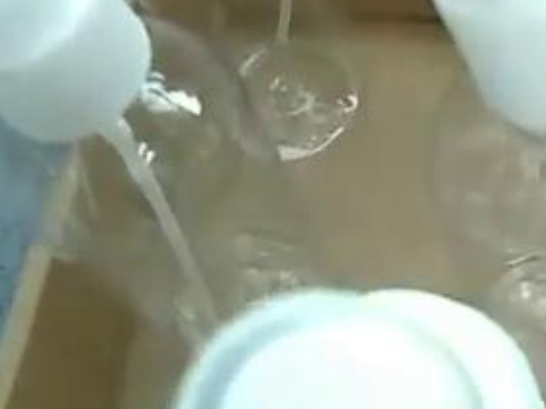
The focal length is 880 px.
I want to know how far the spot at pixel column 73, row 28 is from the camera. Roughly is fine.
108 mm.
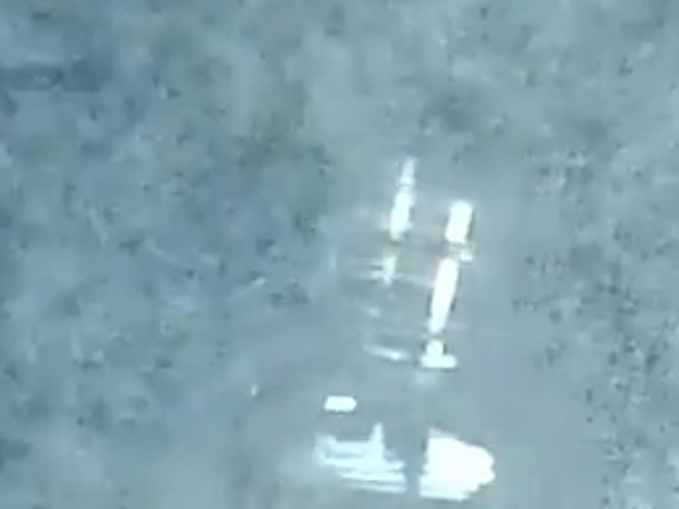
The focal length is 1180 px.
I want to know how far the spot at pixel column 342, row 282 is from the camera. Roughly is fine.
168 mm.
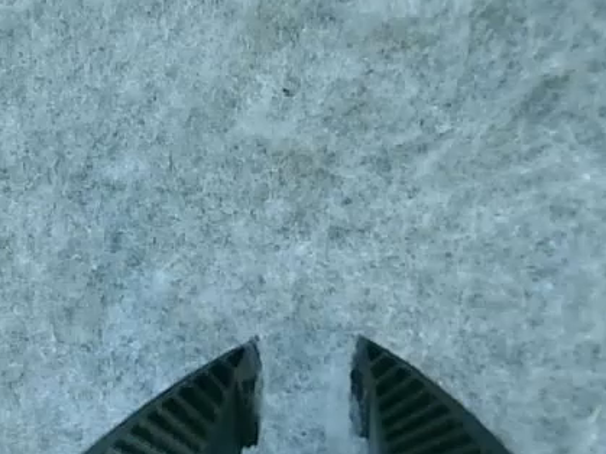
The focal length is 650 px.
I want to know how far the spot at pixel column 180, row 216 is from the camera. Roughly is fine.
136 mm.
